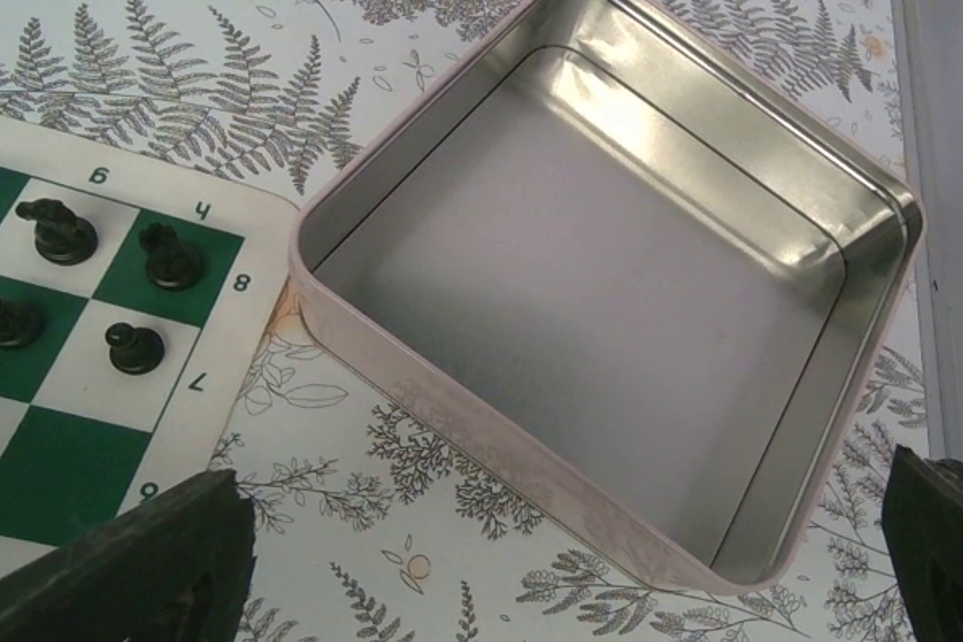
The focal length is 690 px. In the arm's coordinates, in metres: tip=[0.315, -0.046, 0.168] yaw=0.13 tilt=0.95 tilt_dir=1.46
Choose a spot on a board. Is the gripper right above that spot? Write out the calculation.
Board: at (36, 439)
Going straight down, the gripper lands at: (441, 568)
Gap right in the image: about -0.128 m
Gap up in the image: about 0.033 m
Image right, in the arm's axes = (cos(yaw), sin(yaw)) = (cos(0.13), sin(0.13)) = (0.992, 0.130)
Image up, in the arm's axes = (-sin(yaw), cos(yaw)) = (-0.130, 0.992)
Move = gap right * image right + gap up * image up = -0.128 * (0.992, 0.130) + 0.033 * (-0.130, 0.992) = (-0.131, 0.016) m
Goal = tip + move = (0.315, -0.046) + (-0.131, 0.016) = (0.184, -0.030) m
Length of the move = sqrt((-0.131)^2 + 0.016^2) = 0.132 m
Lined up (within 0.02 m)? 0.132 >= 0.02, so no
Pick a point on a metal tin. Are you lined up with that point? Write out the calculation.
Metal tin: at (602, 254)
Going straight down, the gripper lands at: (441, 568)
Gap right in the image: about 0.057 m
Gap up in the image: about 0.125 m
Image right, in the arm's axes = (cos(yaw), sin(yaw)) = (cos(0.13), sin(0.13)) = (0.992, 0.130)
Image up, in the arm's axes = (-sin(yaw), cos(yaw)) = (-0.130, 0.992)
Move = gap right * image right + gap up * image up = 0.057 * (0.992, 0.130) + 0.125 * (-0.130, 0.992) = (0.040, 0.131) m
Goal = tip + move = (0.315, -0.046) + (0.040, 0.131) = (0.355, 0.085) m
Length of the move = sqrt(0.040^2 + 0.131^2) = 0.137 m
Lined up (within 0.02 m)? 0.137 >= 0.02, so no
